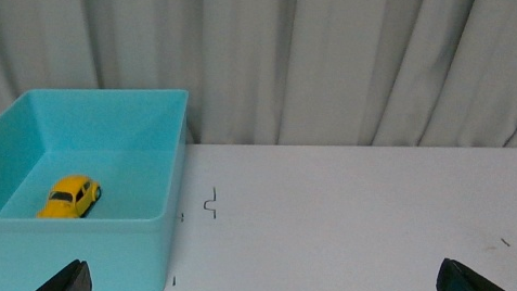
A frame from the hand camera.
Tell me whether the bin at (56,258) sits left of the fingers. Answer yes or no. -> yes
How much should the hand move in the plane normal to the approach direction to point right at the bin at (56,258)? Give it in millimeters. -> left by 153 mm and down by 191 mm
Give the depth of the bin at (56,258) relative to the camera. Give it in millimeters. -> 387 mm
